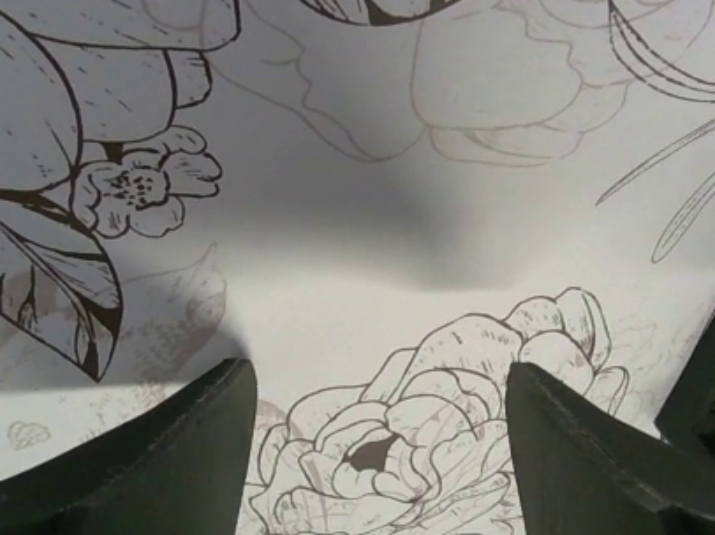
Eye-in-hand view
Q1. How far away from the viewer does the spot at [136, 488] sit? A rough figure will do. Write numbers in words.
A1. eight centimetres

Q2. How far is the spot at [680, 201] from me, looking through this camera? A rough figure will do. Write numbers in words.
A2. seventeen centimetres

Q3. How far into the scene is the spot at [354, 245], counting from the camera? A rough figure will do. Write numbers in words.
A3. fourteen centimetres

Q4. What distance separates the spot at [705, 220] from the camera? A rough figure will do. Write numbers in words.
A4. eighteen centimetres

Q5. Which is the far one, the spot at [302, 125] or the spot at [527, 263]?
A5. the spot at [527, 263]

Q6. How far into the scene is the spot at [166, 315], counting from the camera? A rough figure will do. Write numbers in words.
A6. fourteen centimetres

